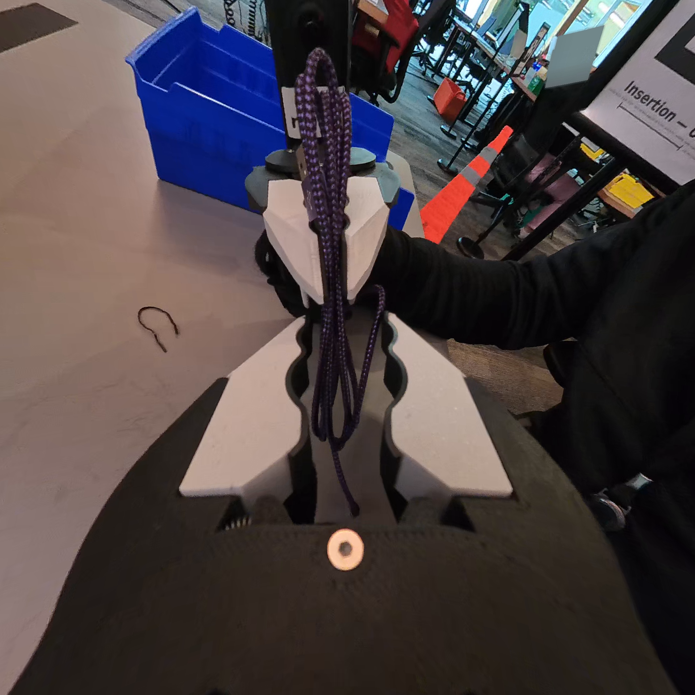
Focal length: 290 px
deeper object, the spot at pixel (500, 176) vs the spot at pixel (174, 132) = The spot at pixel (500, 176)
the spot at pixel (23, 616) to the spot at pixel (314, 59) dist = 27.2 centimetres
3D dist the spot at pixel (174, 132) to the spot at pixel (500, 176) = 265.6 centimetres
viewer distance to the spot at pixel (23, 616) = 14.1 centimetres
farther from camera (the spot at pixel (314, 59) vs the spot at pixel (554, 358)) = The spot at pixel (554, 358)
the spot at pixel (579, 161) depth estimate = 196.4 centimetres
